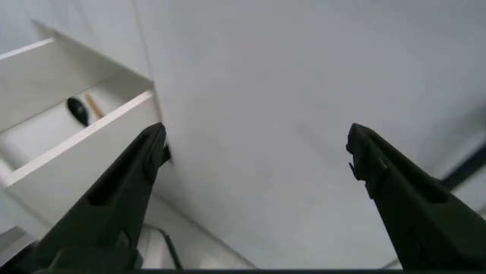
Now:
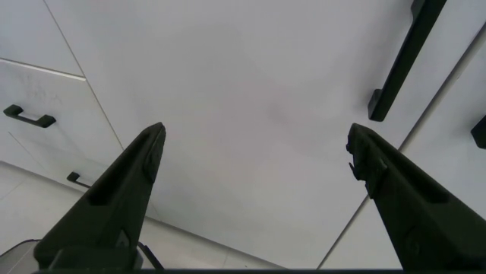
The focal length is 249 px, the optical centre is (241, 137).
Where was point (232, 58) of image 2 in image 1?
[292, 110]
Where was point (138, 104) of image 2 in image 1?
[193, 118]
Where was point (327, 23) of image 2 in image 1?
[393, 108]
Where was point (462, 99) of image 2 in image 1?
out of view
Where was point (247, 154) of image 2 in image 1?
[282, 189]
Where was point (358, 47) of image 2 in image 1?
[418, 136]
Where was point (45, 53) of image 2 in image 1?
[124, 56]
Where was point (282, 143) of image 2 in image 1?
[318, 191]
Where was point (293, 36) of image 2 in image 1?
[356, 109]
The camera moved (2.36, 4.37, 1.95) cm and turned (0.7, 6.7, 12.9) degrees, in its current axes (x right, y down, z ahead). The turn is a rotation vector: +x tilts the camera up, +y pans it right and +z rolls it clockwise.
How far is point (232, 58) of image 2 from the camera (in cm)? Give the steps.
Match in image 1: (292, 110)
Lens distortion: small
Corrected for the turn = (292, 110) rotated by (-0.7, -6.7, -12.9) degrees = (256, 106)
Disparity in y = 106 - 58 = 48 px
Pixels from centre = 106 - 137 = -31 px
Depth = (focal length · move down - pixels from centre · move ahead) / disparity = (249 · 4.37 - (-31) · 1.95) / 48 = (1088.13 - (-60.45)) / 48 = 1148.58 / 48 = 23.9 cm
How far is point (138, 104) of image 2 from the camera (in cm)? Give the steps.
Match in image 1: (193, 118)
Lens distortion: small
Corrected for the turn = (193, 118) rotated by (-0.7, -6.7, -12.9) degrees = (159, 135)
Disparity in y = 135 - 104 = 31 px
Pixels from centre = 135 - 137 = -2 px
Depth = (focal length · move down - pixels from centre · move ahead) / disparity = (249 · 4.37 - (-2) · 1.95) / 31 = (1088.13 - (-3.9)) / 31 = 1092.03 / 31 = 35.2 cm
